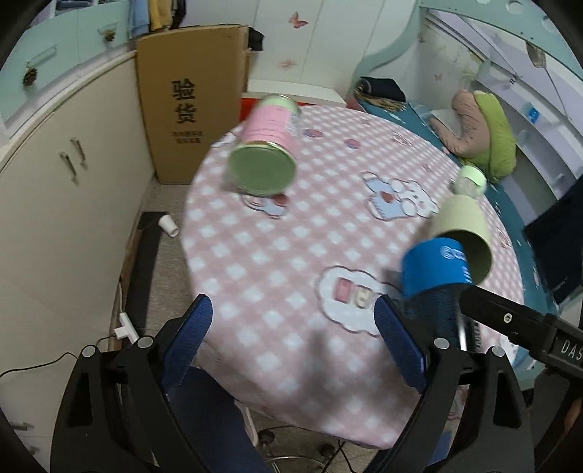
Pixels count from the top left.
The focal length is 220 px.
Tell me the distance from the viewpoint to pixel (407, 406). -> 132mm
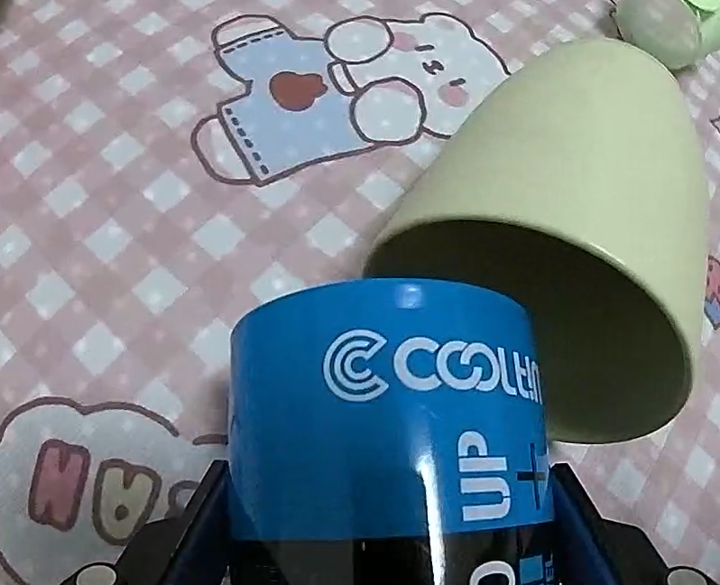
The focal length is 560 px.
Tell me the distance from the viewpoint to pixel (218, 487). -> 99mm
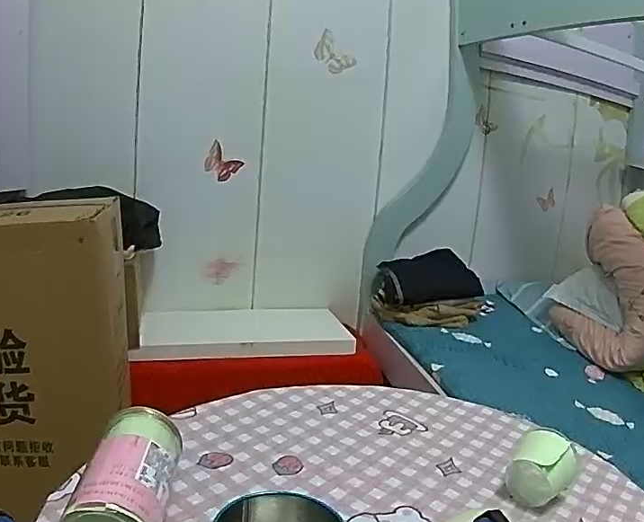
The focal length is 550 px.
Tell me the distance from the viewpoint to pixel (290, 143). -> 1799mm
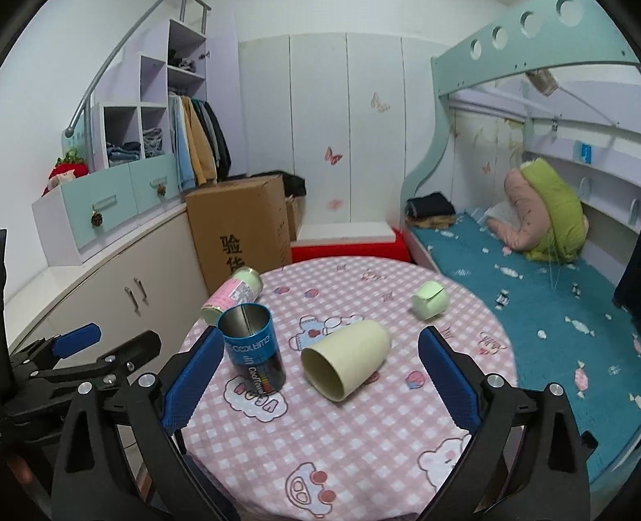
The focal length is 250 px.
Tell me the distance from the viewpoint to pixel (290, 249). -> 1492mm
